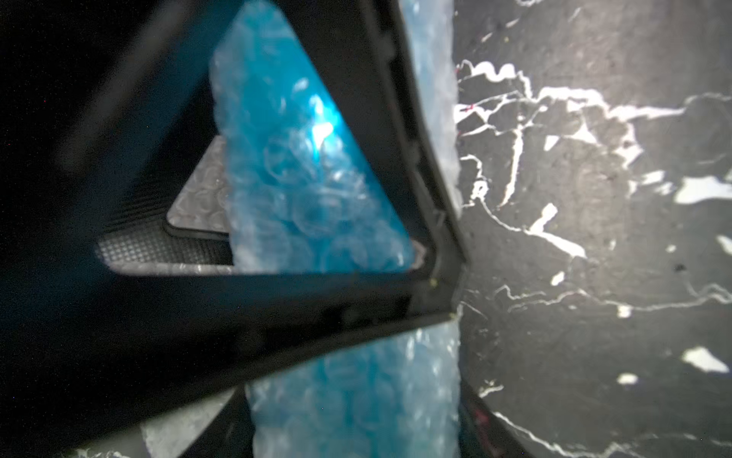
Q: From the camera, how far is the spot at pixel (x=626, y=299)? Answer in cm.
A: The camera is separated from the spot at pixel (x=626, y=299) by 8.2 centimeters.
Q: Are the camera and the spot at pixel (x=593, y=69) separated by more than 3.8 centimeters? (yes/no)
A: yes
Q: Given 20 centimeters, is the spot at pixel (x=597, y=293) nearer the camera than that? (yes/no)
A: yes
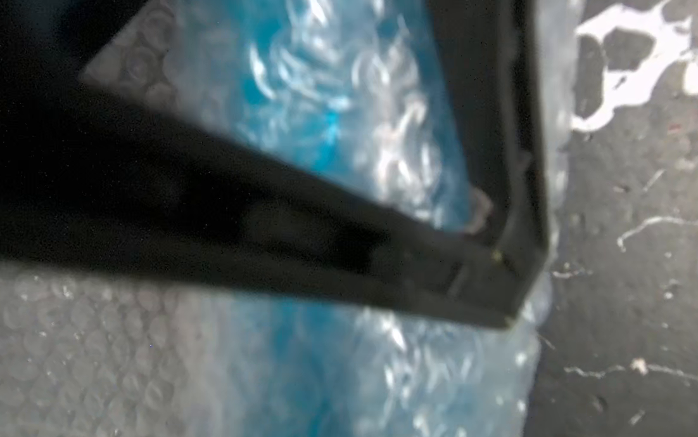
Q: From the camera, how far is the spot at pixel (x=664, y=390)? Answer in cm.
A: The camera is separated from the spot at pixel (x=664, y=390) by 10.0 centimeters.
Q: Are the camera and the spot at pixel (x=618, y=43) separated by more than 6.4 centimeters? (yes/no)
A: yes
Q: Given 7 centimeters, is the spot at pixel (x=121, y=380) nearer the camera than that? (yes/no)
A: no
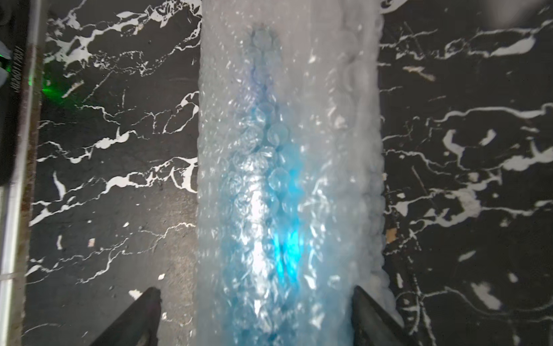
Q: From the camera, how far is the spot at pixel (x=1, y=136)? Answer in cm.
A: The camera is separated from the spot at pixel (x=1, y=136) by 16.0 centimeters.
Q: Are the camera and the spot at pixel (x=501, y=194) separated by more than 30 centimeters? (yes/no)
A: no
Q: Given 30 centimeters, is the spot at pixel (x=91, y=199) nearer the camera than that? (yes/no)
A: yes
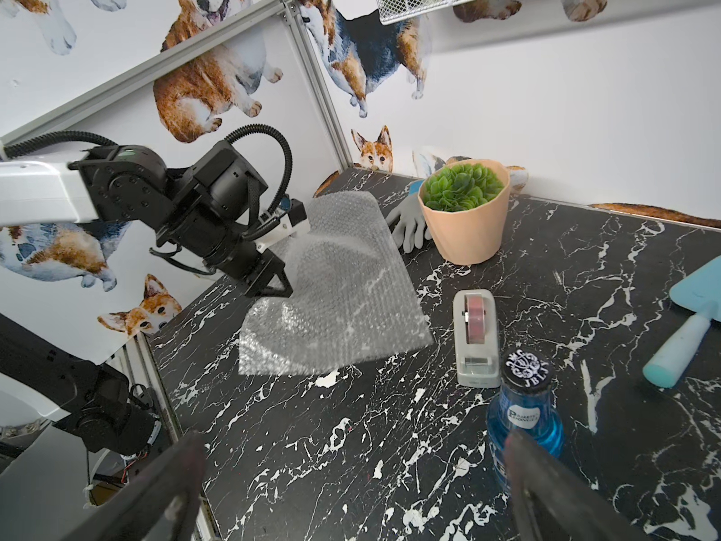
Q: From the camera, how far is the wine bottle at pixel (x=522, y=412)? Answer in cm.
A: The camera is separated from the wine bottle at pixel (x=522, y=412) by 19.8 centimeters.
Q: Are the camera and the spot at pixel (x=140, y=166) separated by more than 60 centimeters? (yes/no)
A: no
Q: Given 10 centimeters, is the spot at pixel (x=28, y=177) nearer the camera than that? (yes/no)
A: no
